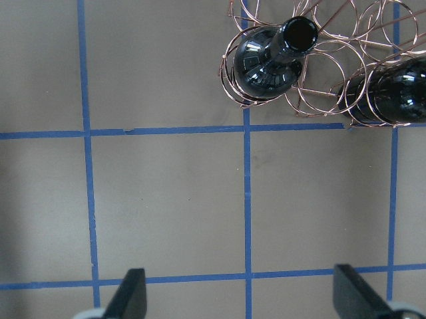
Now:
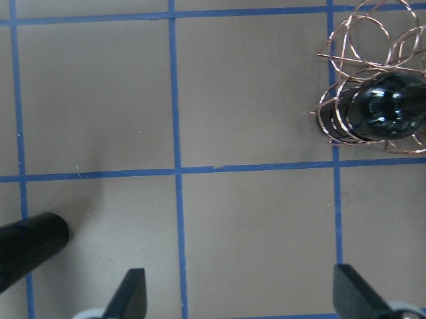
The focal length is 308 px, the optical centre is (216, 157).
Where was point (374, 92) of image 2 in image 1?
[248, 46]
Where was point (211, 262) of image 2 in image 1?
[121, 224]
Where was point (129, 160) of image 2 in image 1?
[35, 121]
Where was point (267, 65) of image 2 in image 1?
[177, 26]
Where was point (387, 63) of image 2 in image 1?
hidden
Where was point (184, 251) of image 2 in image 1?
[94, 213]
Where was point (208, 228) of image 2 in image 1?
[118, 191]
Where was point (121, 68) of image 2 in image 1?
[25, 24]
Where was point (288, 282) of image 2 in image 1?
[198, 244]
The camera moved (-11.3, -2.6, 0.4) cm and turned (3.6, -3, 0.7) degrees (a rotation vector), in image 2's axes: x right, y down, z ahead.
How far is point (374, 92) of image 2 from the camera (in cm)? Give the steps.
Same point in image 1: (248, 46)
Lens distortion: small
With the camera's turn undone = (248, 46) rotated by (-3.6, 3, -0.7) degrees = (262, 66)
Parallax in x = 262 - 374 = -112 px
Pixels from centre = 262 - 216 = 46 px
Depth = (focal length * move right - pixels from centre * move ahead) / parallax = (308 * (-11.3) - 46 * 0.4) / (-112) = (-3480.4 - 18.4) / (-112) = -3498.8 / (-112) = 31.2 cm
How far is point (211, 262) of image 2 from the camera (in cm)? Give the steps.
Same point in image 1: (121, 224)
Lens distortion: small
With the camera's turn undone = (121, 224) rotated by (-3.6, 3, -0.7) degrees = (138, 245)
Parallax in x = 138 - 211 = -73 px
Pixels from centre = 138 - 216 = -78 px
Depth = (focal length * move right - pixels from centre * move ahead) / parallax = (308 * (-11.3) - (-78) * 0.4) / (-73) = (-3480.4 - (-31.2)) / (-73) = -3449.2 / (-73) = 47.2 cm
